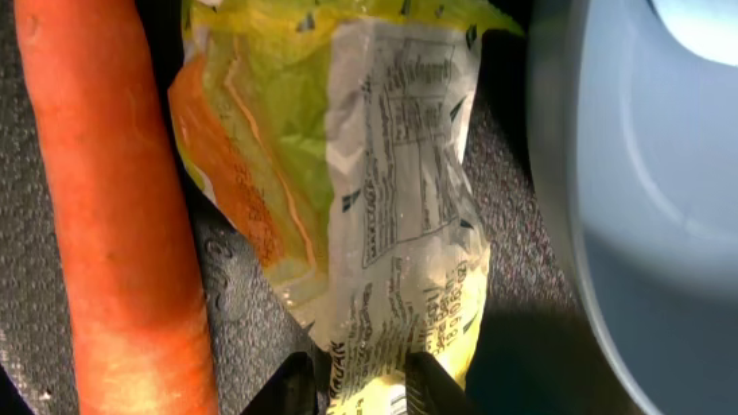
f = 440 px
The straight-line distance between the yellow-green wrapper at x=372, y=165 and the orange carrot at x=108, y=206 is 5 centimeters.
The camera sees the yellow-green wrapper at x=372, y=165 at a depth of 8 centimeters.
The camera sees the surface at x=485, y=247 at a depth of 10 centimeters.
